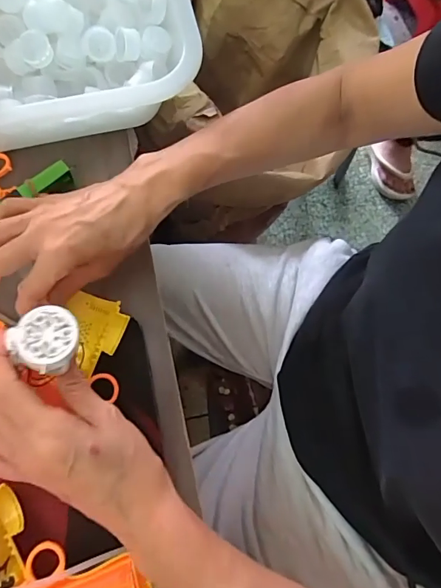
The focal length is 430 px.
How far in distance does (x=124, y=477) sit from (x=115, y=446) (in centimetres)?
1.8

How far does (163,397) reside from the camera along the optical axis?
356 mm

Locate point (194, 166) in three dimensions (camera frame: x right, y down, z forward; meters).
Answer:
(-0.022, -0.100, 0.315)

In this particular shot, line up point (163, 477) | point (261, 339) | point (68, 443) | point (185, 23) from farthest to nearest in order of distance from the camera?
1. point (261, 339)
2. point (185, 23)
3. point (163, 477)
4. point (68, 443)

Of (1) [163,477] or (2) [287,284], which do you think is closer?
(1) [163,477]

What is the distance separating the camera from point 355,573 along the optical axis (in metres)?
0.434

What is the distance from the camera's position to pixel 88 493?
0.868 ft

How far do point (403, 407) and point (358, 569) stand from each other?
242 millimetres

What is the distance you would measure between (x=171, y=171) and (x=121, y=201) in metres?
0.044

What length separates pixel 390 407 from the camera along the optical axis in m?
0.279

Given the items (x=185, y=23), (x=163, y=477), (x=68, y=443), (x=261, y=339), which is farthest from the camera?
(x=261, y=339)

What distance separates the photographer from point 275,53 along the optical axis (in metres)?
0.624

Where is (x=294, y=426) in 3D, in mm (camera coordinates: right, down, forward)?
(68, 124, 447)

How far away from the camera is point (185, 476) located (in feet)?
1.085

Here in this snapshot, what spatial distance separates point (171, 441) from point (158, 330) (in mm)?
88

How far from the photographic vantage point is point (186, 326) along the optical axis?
536 mm

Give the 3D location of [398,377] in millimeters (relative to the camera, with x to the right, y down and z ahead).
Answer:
(103, 46, 274)

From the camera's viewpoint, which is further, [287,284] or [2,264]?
[287,284]

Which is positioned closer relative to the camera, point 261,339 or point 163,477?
point 163,477

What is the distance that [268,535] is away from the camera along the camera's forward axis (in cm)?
44.1

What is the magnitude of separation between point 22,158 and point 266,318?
311mm

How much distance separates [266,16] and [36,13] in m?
0.381

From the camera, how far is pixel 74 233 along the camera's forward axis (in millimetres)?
286
